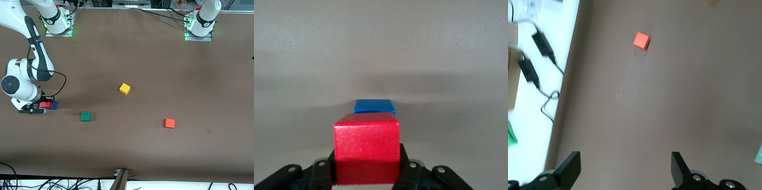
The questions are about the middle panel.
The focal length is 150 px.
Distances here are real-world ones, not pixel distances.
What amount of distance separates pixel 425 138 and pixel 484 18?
189mm

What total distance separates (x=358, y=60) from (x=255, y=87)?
0.142 meters

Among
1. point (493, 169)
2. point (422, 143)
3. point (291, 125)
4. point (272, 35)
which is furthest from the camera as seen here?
point (493, 169)

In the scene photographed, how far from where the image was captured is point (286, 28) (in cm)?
19.0

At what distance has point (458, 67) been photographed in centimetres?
21.8

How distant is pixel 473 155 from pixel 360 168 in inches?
8.65

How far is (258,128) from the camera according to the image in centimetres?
21.4

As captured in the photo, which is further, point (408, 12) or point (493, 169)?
point (493, 169)

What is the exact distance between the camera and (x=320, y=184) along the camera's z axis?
0.088 m

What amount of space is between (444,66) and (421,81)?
39 millimetres

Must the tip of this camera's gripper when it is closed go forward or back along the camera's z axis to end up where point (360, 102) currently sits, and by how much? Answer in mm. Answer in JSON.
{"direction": "forward", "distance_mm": 40}

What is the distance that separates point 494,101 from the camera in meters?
0.234

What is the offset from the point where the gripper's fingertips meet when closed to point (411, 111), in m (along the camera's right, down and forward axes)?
(0.055, -0.036, 0.063)

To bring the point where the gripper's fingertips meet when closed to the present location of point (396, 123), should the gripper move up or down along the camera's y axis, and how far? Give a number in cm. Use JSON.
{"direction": "up", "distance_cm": 3.8}

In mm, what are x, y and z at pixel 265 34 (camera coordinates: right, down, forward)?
(-145, -76, 189)

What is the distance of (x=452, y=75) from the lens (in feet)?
0.720

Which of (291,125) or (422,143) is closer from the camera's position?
(291,125)

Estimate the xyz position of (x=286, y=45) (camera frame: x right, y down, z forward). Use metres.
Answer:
(-0.122, -0.064, 0.194)

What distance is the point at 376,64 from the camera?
0.208m

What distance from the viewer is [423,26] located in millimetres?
202

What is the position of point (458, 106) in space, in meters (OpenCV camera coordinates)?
(0.115, 0.016, 0.231)

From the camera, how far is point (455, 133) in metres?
0.240

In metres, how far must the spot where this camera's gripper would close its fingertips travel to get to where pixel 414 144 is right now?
0.099

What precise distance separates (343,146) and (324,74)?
12.1 centimetres

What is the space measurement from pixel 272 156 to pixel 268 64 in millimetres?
135

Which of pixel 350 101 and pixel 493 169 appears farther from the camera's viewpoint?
pixel 493 169

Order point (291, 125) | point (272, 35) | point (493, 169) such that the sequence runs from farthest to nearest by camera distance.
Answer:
point (493, 169) > point (291, 125) > point (272, 35)
